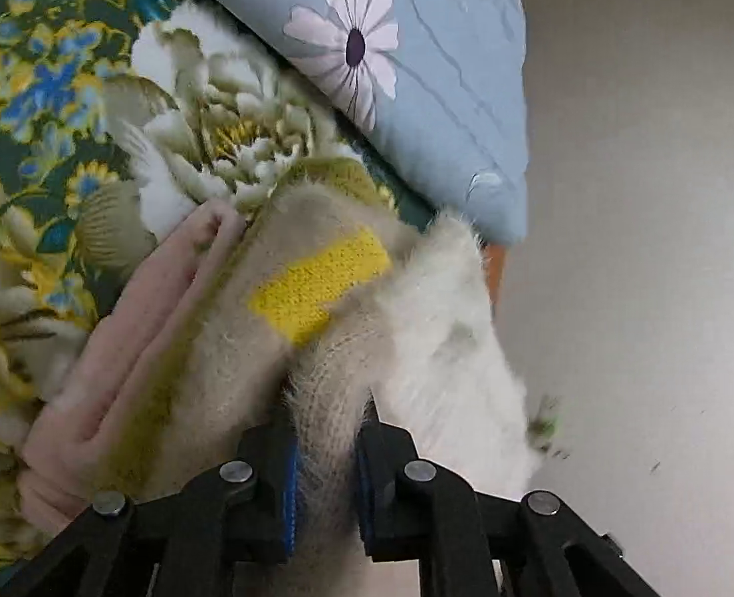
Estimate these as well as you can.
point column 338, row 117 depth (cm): 33.7
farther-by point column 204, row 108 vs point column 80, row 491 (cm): 10.7
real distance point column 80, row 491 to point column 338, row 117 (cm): 33.7
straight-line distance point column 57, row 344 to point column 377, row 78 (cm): 30.9
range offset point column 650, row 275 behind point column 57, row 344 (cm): 108.0
